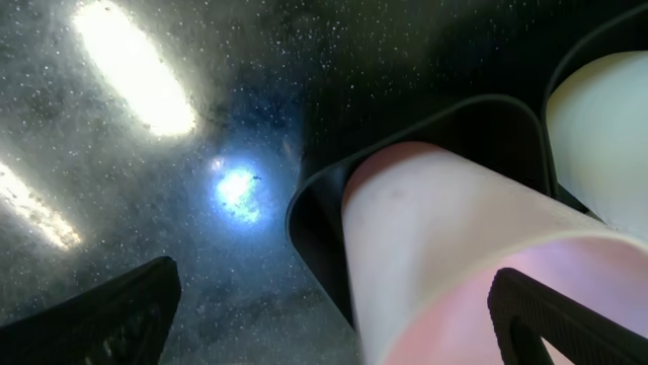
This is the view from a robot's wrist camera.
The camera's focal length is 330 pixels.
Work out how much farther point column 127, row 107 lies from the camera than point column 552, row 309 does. 0.061 m
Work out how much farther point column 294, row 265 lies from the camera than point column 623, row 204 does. 0.060 m
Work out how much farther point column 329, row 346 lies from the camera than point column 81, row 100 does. 0.073 m
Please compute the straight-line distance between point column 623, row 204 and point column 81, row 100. 0.193 m
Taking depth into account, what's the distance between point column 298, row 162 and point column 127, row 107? 0.070 m
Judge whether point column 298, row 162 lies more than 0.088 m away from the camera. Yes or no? yes
